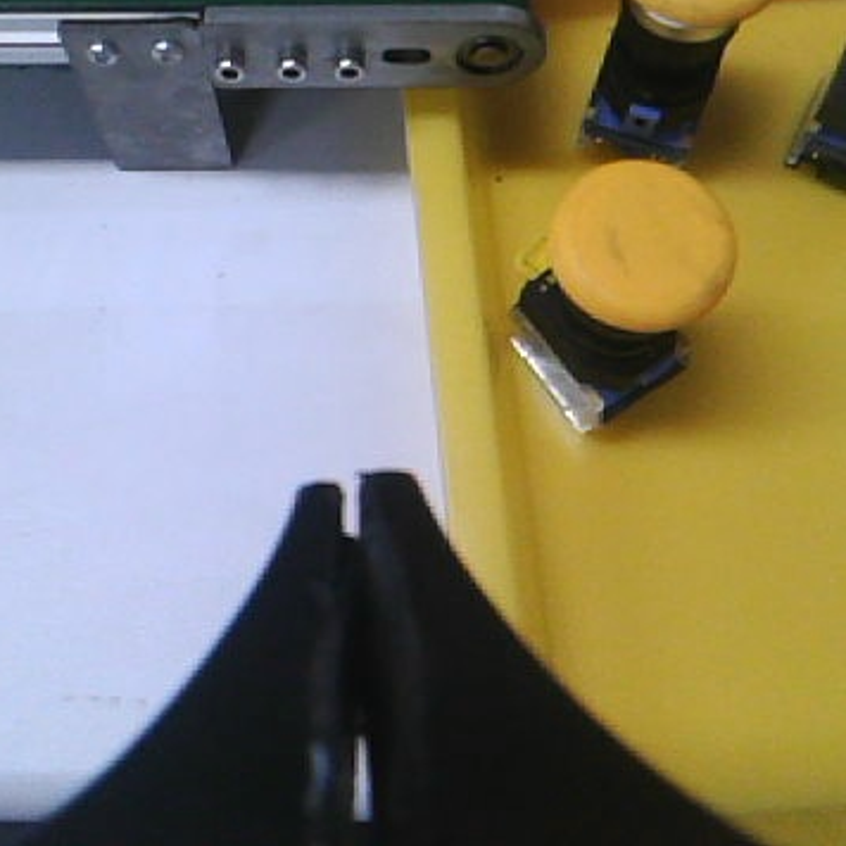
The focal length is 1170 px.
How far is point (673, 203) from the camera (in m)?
0.241
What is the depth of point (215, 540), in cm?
29.0
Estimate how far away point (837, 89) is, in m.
0.304
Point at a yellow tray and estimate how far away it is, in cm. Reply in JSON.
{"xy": [821, 573], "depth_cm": 28.1}
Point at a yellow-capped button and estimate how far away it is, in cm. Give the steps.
Location: (642, 236)
Opposite edges: (559, 205), (725, 288)
Size in pixels = sqrt((725 - 559)**2 + (288 - 205)**2) = 186 px
True size ~ 3.7 cm
Depth = focal length * true size / size in pixels = 1170 * 3.7 / 186 = 23.3 cm
